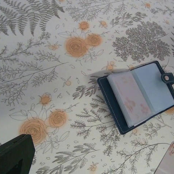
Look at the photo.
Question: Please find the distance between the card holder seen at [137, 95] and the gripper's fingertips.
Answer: Approximately 8.1 inches.

